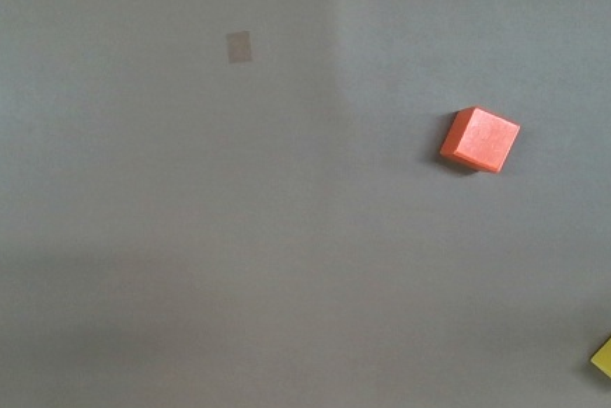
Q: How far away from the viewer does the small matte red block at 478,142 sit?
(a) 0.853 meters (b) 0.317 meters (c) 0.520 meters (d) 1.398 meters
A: c
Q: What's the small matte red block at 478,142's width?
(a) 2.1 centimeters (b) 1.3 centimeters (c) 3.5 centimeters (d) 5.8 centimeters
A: d
